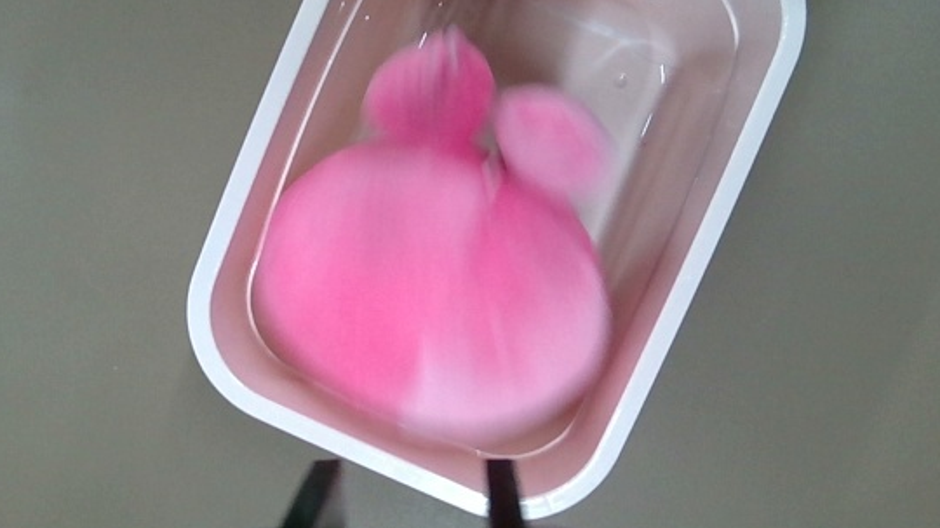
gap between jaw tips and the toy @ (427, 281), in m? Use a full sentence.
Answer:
The separation between the fingertips and the toy @ (427, 281) measures 0.177 m.
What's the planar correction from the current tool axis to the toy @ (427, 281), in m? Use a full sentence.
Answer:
To line the gripper up with the toy @ (427, 281) in its own frame, it should move 0.002 m left and 0.024 m up.
